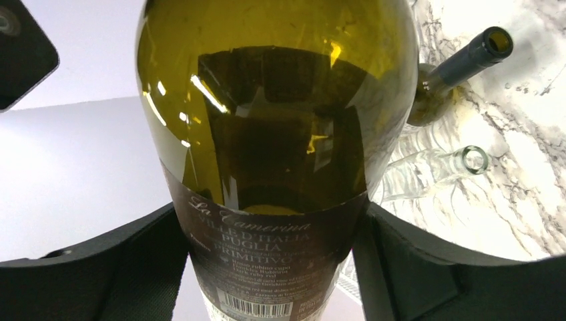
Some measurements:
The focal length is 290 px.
If a rail moved the gripper sideways until it reached the wine bottle at (427, 172), would it carry the gripper right or left in the camera image?
right
Sweeping sideways from the photo's centre, which direction gets you to the wine bottle at (427, 172) before you hit the edge, left or right?
right
Which side of the gripper, left or right, faces toward the marble in the camera image?
right
With the camera held level facing south, which way from centre lies the marble, east or west?
west
